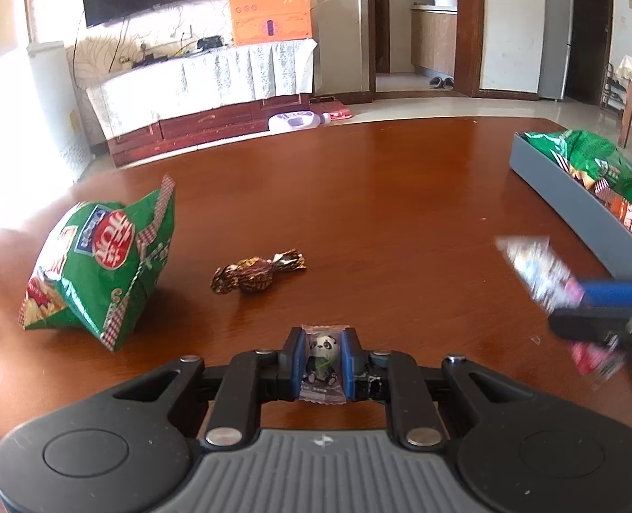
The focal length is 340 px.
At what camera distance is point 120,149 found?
64.05 inches

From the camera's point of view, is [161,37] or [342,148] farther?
[161,37]

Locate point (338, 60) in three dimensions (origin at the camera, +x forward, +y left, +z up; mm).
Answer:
(2020, -144, 1331)

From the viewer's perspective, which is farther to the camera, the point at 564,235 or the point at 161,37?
the point at 161,37

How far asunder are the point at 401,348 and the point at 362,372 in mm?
74

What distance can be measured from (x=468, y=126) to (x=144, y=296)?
476 millimetres

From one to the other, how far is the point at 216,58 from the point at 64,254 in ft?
5.591

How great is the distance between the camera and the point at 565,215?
24.9 cm

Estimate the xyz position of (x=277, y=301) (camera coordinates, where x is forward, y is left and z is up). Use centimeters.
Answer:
(20.5, 2.3, -2.8)

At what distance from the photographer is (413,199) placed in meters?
0.286

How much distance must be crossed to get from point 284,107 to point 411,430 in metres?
1.917

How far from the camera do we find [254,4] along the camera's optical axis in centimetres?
133.8

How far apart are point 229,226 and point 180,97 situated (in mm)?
1658

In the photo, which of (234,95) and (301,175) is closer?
(301,175)

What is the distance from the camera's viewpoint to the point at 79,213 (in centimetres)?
16.1

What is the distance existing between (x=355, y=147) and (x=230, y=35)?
1964 mm

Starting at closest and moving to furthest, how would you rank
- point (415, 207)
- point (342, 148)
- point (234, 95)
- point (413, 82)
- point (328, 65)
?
1. point (415, 207)
2. point (342, 148)
3. point (234, 95)
4. point (328, 65)
5. point (413, 82)

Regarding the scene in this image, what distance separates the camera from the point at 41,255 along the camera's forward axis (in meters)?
0.156

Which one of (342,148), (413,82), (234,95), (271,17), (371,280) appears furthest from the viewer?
(413,82)

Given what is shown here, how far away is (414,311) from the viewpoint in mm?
192

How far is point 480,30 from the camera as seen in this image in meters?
2.066

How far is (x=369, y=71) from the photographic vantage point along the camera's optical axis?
2119 mm

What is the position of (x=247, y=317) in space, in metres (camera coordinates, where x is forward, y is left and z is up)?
(0.196, 0.041, -0.036)
